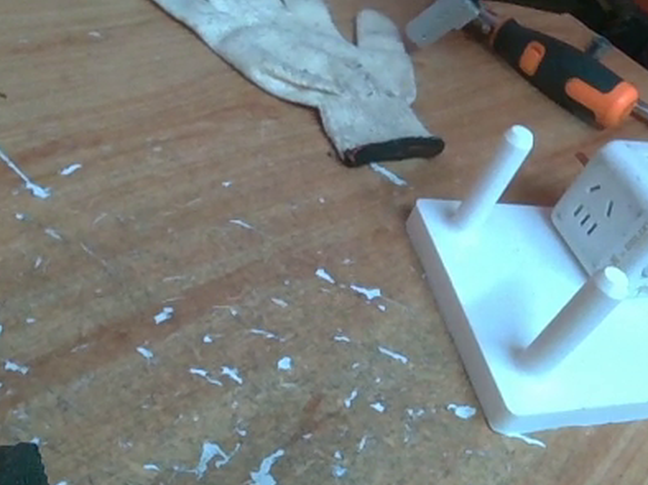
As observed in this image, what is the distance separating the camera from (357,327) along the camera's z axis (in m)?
0.270

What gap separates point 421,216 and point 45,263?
0.167 meters

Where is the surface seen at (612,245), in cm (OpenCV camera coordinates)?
(13.6, 0.2, 29.7)

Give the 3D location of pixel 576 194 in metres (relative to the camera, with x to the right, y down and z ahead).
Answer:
(0.127, -0.024, 0.317)

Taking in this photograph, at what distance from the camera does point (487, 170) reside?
283mm

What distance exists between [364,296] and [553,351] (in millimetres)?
83

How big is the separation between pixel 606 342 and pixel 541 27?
382 millimetres

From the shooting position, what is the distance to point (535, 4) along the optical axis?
1.293 feet

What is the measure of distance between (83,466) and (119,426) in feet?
0.054

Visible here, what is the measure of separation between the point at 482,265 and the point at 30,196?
0.199 m

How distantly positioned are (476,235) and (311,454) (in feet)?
0.462

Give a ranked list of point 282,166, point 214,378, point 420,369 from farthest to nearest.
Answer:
point 282,166 → point 420,369 → point 214,378

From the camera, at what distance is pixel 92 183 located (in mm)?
281

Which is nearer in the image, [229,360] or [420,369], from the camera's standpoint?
[229,360]

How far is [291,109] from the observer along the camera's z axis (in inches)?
14.31

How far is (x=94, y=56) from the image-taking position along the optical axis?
341 millimetres

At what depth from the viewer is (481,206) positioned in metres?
0.296

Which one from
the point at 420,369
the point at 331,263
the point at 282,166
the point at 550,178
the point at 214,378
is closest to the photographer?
the point at 214,378

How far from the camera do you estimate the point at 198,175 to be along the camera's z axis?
0.304 metres

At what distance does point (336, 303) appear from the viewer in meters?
0.275

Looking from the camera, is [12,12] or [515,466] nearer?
[515,466]

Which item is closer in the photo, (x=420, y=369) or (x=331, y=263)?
(x=420, y=369)

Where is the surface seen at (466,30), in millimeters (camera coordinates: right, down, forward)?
(115, -171, 514)
